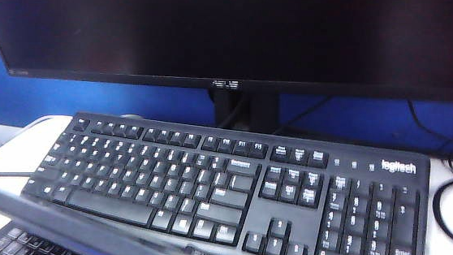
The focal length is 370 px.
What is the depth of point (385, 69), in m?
0.302
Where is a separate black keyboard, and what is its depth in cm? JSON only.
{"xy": [328, 215], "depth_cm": 33.9}
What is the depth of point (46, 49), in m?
0.440
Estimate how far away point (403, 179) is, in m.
0.342
